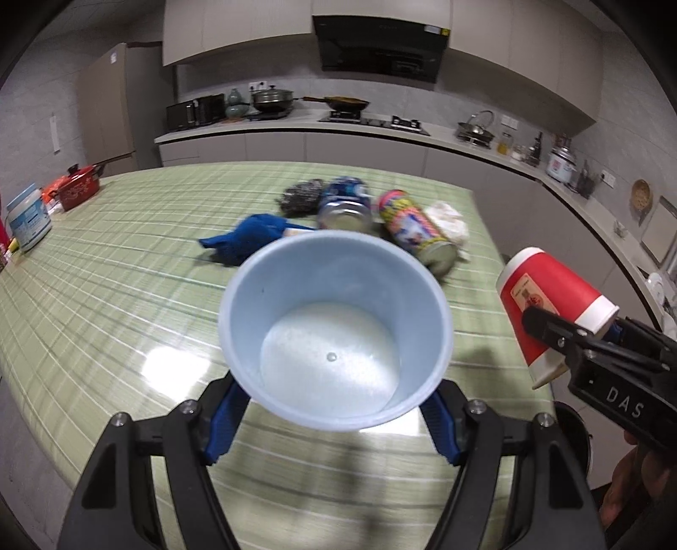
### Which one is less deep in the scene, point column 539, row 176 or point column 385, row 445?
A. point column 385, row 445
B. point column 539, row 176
A

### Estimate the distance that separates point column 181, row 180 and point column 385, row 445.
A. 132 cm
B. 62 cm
B

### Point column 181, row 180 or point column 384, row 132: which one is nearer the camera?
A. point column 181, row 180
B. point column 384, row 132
A

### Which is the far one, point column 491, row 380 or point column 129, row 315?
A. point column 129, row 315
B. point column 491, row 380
A

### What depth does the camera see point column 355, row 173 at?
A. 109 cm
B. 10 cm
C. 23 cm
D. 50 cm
D

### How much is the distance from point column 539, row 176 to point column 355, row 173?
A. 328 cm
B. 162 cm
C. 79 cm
B

